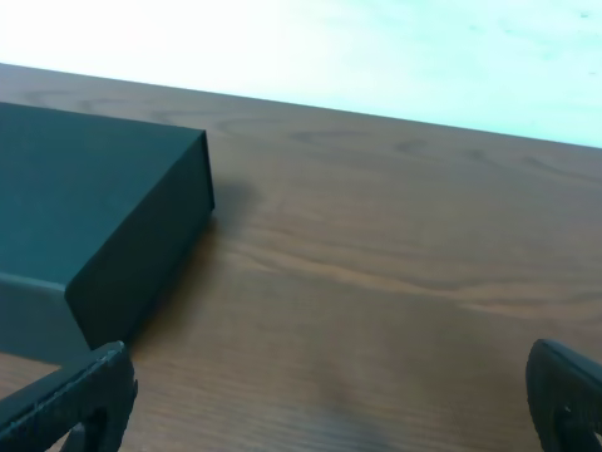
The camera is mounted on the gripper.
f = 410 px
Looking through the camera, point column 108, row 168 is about two hundred ninety-six millimetres away.
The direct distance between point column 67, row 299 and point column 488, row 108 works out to five hundred sixty-three millimetres.
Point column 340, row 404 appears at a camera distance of two hundred fifty millimetres.
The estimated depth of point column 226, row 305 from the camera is three hundred ten millimetres.
